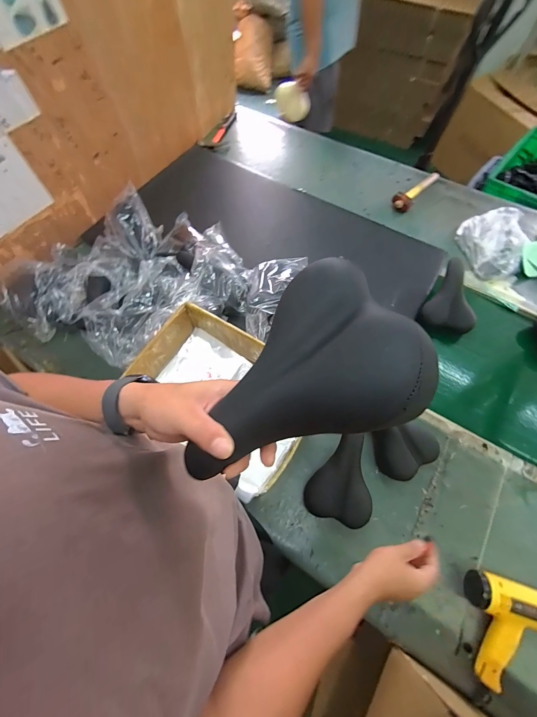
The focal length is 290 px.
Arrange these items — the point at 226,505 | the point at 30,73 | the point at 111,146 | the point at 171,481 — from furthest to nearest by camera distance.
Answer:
the point at 111,146 → the point at 30,73 → the point at 226,505 → the point at 171,481

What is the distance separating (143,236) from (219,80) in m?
0.86

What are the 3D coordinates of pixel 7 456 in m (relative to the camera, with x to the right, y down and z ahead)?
(-0.180, 0.068, 0.202)

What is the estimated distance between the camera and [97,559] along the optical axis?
19.7cm

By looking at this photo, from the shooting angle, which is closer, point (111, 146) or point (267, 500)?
point (267, 500)

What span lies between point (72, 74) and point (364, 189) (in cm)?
109.8

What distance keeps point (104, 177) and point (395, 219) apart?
1125 mm

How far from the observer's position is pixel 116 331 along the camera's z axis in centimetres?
86.1

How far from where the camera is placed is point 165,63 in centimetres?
103.9

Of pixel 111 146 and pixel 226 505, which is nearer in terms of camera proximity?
pixel 226 505

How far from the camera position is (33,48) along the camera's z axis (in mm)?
742

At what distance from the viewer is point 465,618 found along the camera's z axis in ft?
2.13

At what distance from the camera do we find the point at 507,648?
0.60m

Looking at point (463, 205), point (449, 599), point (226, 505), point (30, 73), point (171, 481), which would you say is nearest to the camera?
point (171, 481)

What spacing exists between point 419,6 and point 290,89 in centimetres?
102.8

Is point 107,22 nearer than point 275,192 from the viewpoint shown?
Yes

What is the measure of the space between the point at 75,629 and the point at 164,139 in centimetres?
150.6

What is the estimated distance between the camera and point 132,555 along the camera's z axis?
8.70 inches

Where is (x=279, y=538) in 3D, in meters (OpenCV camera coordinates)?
(0.027, 0.442, 0.719)

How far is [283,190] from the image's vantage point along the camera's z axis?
1.21 meters

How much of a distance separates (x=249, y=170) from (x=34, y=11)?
0.73 m

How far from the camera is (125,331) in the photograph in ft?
2.84

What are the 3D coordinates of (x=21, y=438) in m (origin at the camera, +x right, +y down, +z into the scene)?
(-0.187, 0.060, 0.221)
